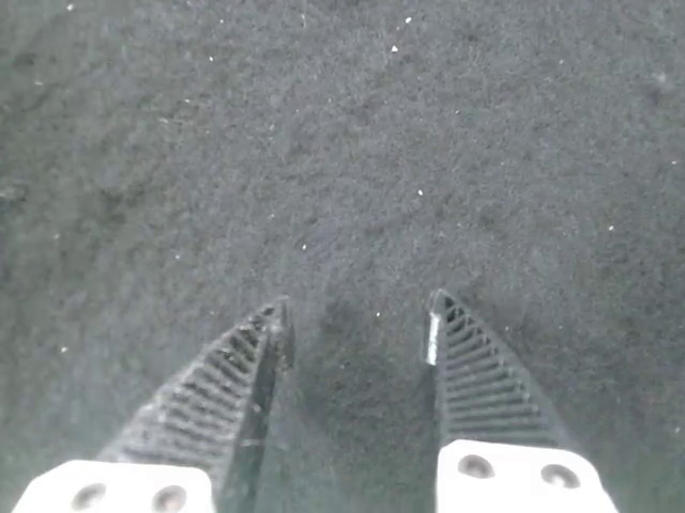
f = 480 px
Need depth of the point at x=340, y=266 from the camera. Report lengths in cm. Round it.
14 cm.
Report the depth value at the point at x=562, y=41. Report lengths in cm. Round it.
15 cm.
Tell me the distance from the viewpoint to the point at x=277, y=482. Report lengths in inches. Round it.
5 in.
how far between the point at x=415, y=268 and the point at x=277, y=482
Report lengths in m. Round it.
0.07 m.
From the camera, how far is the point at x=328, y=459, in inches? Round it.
5 in.
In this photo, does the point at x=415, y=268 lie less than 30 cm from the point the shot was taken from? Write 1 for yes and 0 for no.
1
